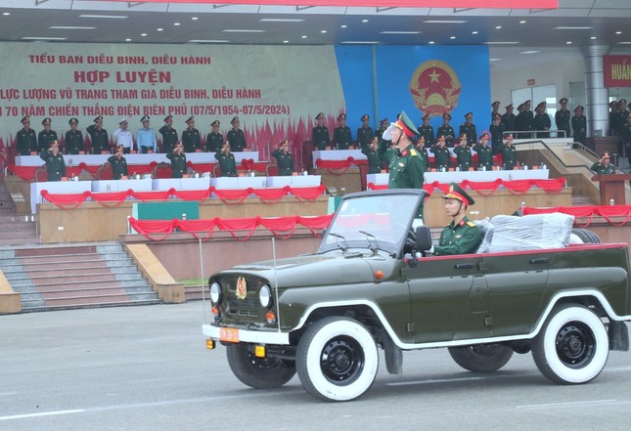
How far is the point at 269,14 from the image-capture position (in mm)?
35438

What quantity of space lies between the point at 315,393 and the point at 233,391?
133 centimetres

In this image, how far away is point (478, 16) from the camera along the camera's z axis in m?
37.6

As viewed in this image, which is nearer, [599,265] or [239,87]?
[599,265]

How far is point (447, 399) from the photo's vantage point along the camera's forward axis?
10.4 metres

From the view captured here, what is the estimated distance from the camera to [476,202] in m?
34.3

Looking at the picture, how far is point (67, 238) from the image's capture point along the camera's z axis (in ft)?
95.8

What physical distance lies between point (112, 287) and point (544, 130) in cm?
2459

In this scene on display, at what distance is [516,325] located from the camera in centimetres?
1105

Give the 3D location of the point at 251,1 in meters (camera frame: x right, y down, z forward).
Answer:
(-1.64, -5.51, 31.84)

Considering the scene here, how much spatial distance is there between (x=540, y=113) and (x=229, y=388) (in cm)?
3599

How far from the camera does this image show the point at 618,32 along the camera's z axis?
43.3 m

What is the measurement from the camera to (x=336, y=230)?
37.8ft

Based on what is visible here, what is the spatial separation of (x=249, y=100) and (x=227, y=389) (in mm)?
31135

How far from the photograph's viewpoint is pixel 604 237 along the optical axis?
31766 millimetres

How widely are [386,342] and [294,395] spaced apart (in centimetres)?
94

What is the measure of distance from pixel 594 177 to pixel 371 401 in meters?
27.8

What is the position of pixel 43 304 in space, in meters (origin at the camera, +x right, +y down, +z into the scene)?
(-5.09, 1.66, 23.14)

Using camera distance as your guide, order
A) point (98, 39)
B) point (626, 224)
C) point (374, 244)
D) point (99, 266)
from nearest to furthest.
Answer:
point (374, 244), point (99, 266), point (626, 224), point (98, 39)

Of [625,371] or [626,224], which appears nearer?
[625,371]

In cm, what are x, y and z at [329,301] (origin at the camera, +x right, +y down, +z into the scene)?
(11, 72, 1031)

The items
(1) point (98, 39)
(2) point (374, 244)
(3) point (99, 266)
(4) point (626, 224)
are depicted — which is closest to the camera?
(2) point (374, 244)

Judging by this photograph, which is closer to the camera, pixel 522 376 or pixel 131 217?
pixel 522 376
